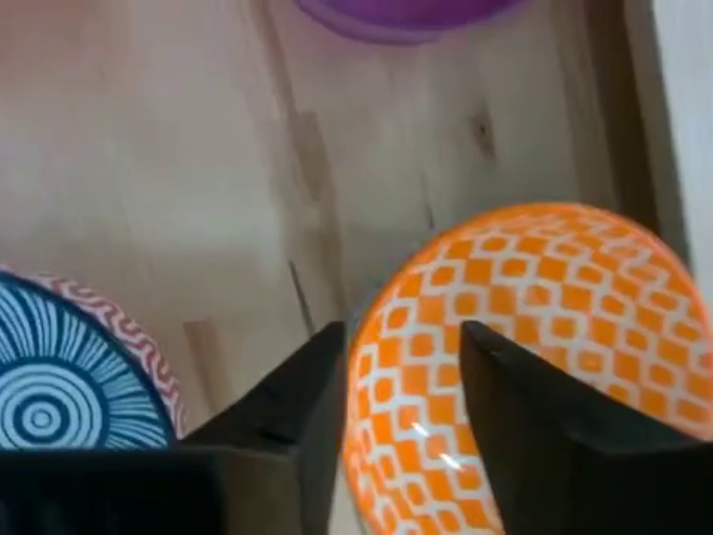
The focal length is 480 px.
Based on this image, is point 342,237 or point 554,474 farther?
point 342,237

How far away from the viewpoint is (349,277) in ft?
0.582

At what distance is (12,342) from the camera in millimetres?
162

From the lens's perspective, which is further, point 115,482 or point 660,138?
point 660,138

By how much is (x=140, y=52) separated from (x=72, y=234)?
6.7 centimetres

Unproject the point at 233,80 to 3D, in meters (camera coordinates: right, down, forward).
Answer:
(-0.043, -0.066, 0.171)

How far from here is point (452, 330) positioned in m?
0.163

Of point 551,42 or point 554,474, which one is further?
point 551,42

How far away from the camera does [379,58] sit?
6.87 inches

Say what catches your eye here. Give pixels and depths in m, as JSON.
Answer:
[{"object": "orange patterned bowl", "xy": [565, 327], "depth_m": 0.159}]

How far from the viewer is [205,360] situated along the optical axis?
175 millimetres

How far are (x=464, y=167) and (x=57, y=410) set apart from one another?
170 millimetres

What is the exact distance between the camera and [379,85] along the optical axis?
6.90 inches

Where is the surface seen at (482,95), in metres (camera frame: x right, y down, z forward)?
(0.047, -0.064, 0.178)

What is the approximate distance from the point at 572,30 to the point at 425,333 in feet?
0.421

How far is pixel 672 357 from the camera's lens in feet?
0.481

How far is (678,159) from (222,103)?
0.499ft

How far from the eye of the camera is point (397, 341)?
0.157 m
